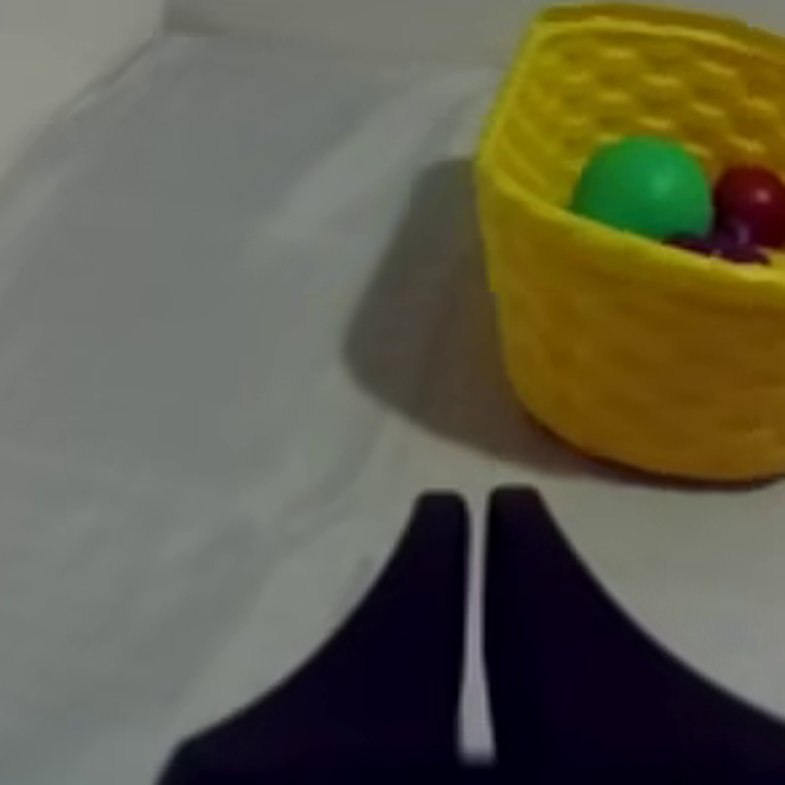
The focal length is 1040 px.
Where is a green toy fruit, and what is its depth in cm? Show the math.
Position in the image: (644, 180)
Edge pixels: (587, 166), (712, 206)
Span in the image = √((712 - 587)² + (206 - 166)²) = 131 px
Physical span ≈ 6.0 cm
Depth = focal length · physical span / span in the image = 1040 · 6.0 / 131 = 47.6 cm
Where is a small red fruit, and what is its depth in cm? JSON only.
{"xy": [756, 202], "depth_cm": 51.1}
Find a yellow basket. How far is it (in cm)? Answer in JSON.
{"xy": [692, 363], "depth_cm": 35.9}
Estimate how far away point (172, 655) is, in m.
0.33
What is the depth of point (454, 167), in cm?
60.1
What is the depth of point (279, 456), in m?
0.40
